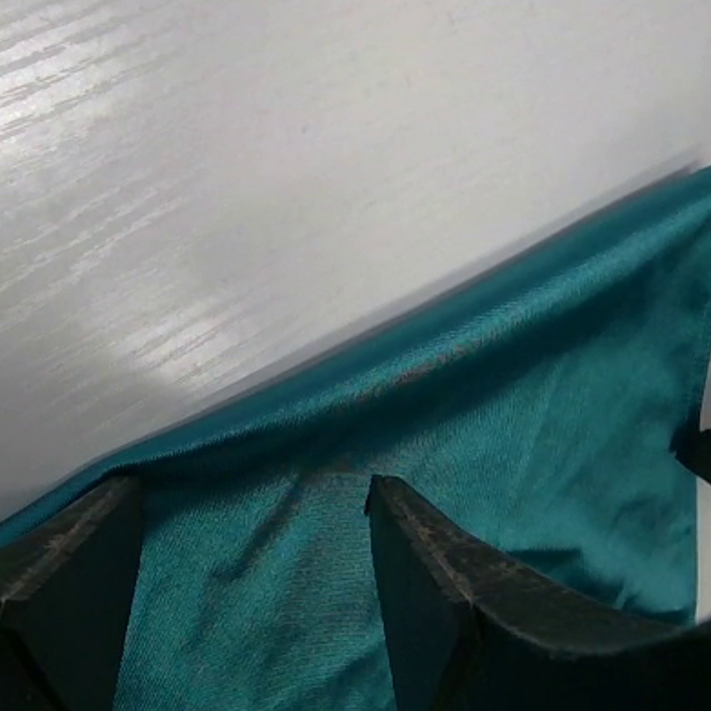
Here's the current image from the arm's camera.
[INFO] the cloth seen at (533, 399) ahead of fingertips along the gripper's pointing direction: 6.1 cm.
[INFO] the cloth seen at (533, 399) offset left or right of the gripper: 8.5 cm to the right.
